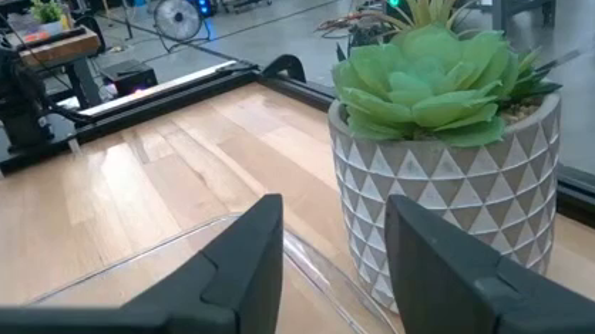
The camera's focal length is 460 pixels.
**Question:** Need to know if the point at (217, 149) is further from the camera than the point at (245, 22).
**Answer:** no

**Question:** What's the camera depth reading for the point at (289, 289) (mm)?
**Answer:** approximately 336 millimeters

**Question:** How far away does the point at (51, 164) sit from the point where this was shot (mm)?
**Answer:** approximately 662 millimeters

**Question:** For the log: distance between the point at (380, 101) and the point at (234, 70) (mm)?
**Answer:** approximately 651 millimeters

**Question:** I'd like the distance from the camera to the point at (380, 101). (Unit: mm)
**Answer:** approximately 224 millimeters

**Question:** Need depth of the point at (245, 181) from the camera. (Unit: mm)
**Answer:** approximately 496 millimeters

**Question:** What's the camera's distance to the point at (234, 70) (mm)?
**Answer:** approximately 839 millimeters

